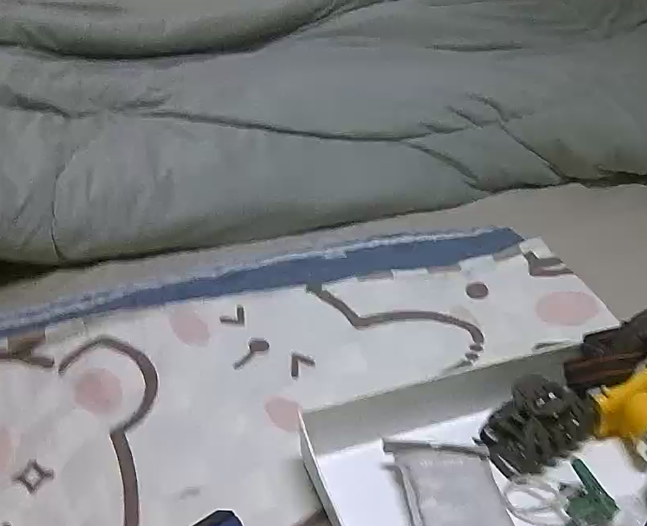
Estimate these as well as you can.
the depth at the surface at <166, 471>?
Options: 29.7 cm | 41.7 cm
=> 41.7 cm
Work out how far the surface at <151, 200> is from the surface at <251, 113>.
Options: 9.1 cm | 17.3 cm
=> 17.3 cm
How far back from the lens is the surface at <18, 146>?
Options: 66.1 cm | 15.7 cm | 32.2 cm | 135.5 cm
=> 66.1 cm
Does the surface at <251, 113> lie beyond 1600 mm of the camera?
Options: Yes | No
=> No
